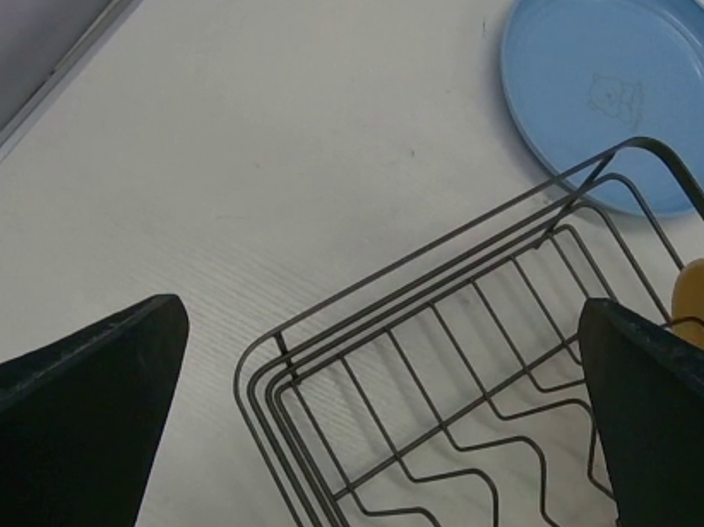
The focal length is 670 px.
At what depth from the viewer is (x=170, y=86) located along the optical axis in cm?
41.3

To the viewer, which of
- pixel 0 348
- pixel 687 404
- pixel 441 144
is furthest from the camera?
pixel 441 144

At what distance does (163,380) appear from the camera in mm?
141

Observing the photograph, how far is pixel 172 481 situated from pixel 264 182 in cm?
17.3

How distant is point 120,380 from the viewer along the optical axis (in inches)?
4.75

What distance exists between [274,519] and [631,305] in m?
0.257

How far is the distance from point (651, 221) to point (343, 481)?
25.4 cm

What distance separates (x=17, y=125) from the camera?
410mm

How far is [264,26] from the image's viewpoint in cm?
43.4

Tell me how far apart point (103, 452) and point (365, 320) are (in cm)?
28.7

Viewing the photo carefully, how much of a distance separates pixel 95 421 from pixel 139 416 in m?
0.018

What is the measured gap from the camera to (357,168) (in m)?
0.420

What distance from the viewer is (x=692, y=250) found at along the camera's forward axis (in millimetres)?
447

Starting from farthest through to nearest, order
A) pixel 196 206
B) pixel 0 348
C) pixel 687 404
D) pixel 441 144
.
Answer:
1. pixel 441 144
2. pixel 196 206
3. pixel 0 348
4. pixel 687 404

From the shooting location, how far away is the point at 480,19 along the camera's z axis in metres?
0.464

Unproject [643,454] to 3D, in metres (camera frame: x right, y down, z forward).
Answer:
(0.049, 0.032, 0.109)

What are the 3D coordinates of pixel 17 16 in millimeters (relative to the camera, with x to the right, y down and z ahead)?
(-193, -144, 396)

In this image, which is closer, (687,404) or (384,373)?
(687,404)

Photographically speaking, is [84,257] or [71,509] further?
[84,257]

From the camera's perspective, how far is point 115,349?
0.387ft

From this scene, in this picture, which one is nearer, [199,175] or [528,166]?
[199,175]

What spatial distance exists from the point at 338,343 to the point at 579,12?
30.4 cm

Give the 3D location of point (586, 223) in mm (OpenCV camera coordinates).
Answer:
(158, -27, 439)
